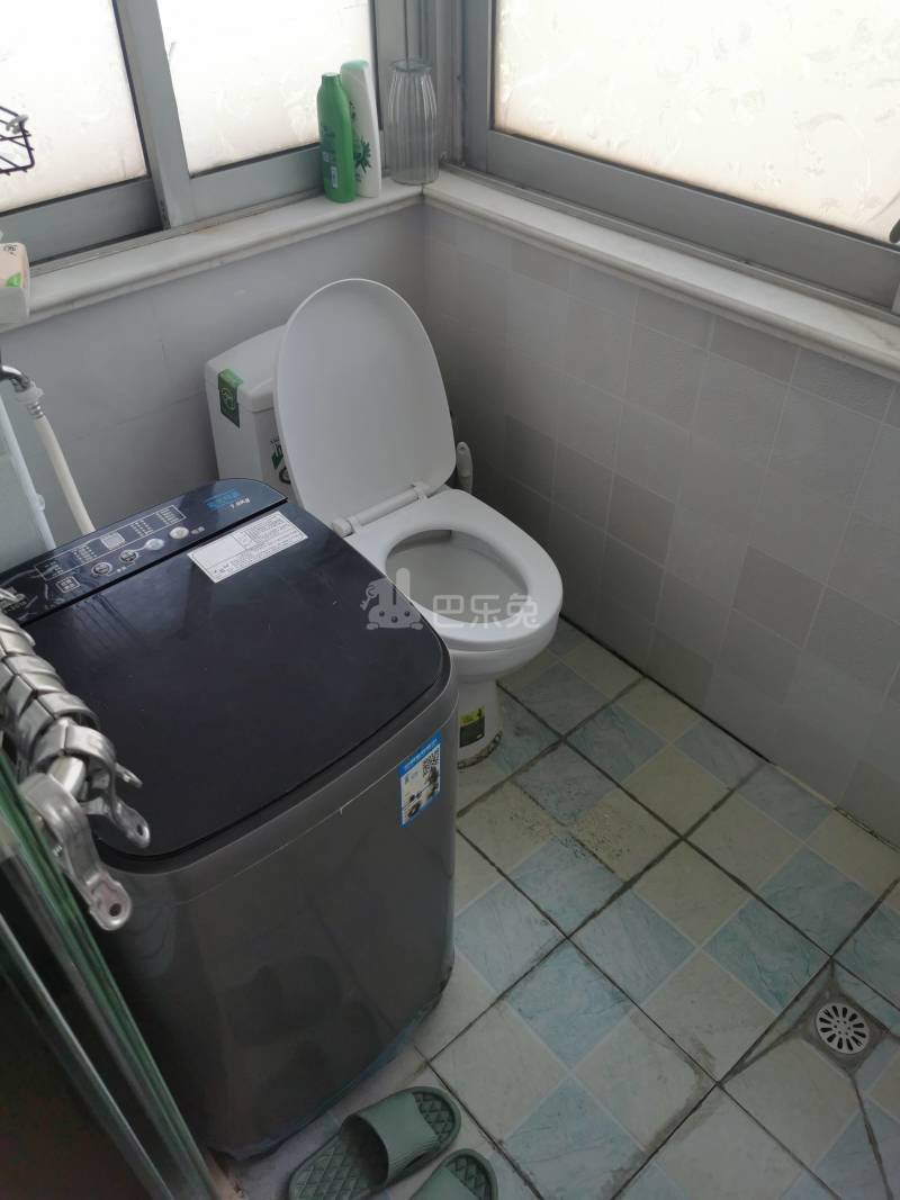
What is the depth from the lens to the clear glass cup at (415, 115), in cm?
177.6
